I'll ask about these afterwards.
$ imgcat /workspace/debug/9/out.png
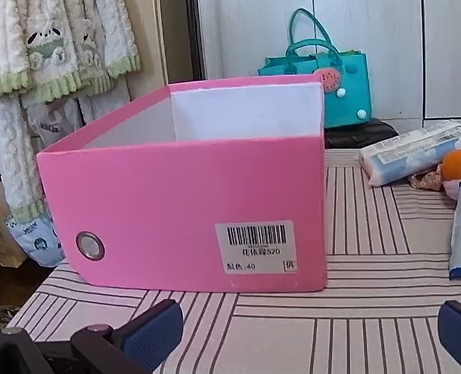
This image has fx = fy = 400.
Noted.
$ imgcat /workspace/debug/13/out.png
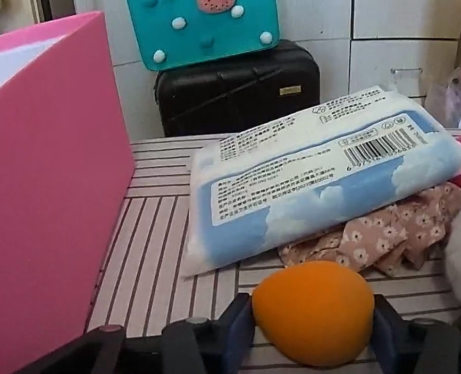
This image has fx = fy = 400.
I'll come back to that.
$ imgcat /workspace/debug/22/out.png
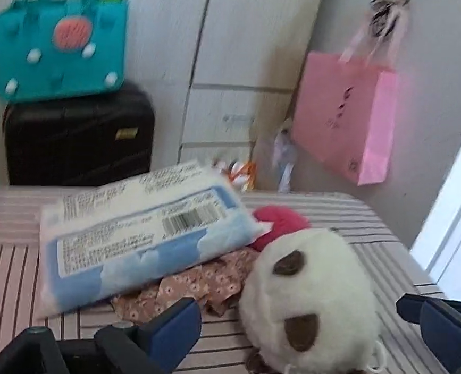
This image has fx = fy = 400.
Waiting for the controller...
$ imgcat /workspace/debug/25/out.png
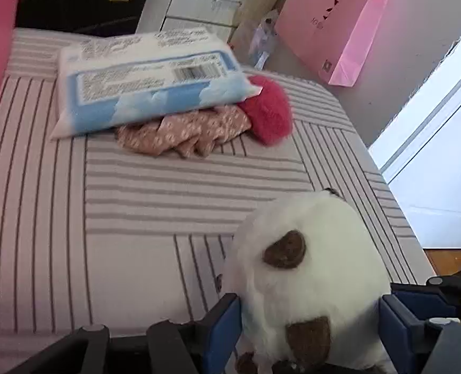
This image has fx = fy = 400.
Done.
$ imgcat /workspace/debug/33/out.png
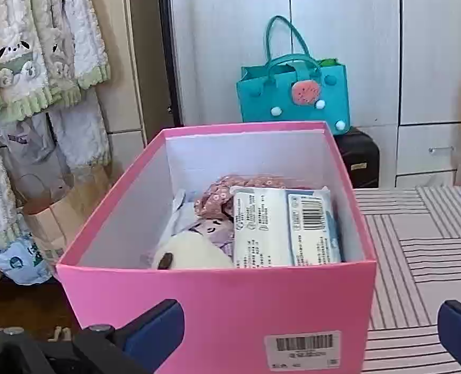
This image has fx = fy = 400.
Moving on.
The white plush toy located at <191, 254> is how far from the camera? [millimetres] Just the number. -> 308
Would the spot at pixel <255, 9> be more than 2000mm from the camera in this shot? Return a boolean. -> False
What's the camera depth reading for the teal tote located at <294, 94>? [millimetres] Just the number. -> 1009
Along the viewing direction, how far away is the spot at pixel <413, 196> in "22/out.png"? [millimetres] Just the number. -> 777
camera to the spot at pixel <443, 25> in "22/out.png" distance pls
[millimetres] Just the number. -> 686
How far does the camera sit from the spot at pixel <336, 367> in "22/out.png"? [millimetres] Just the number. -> 183
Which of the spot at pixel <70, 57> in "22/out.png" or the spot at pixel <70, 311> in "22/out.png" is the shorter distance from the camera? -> spot at pixel <70, 311> in "22/out.png"
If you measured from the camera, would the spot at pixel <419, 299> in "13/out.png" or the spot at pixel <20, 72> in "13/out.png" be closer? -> spot at pixel <20, 72> in "13/out.png"
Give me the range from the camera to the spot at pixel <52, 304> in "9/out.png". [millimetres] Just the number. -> 288
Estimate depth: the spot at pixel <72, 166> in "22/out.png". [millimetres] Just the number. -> 839
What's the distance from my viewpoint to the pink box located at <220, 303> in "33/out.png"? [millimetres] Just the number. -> 231
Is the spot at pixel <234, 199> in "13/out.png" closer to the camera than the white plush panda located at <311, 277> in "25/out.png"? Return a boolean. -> False
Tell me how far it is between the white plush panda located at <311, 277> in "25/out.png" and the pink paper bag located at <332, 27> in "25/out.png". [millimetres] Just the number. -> 860
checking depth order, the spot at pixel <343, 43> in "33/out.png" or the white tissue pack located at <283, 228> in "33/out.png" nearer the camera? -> white tissue pack located at <283, 228> in "33/out.png"
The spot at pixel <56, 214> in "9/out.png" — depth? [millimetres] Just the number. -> 282
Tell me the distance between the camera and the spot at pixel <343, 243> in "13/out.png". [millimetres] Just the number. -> 164
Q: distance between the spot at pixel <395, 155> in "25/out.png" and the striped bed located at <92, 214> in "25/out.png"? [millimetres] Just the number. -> 828
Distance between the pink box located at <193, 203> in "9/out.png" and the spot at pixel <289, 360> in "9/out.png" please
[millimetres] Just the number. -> 111
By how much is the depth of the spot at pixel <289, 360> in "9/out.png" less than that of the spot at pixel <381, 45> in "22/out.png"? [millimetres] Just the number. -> 625
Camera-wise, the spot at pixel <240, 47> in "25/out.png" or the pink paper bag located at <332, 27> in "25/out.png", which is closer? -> pink paper bag located at <332, 27> in "25/out.png"
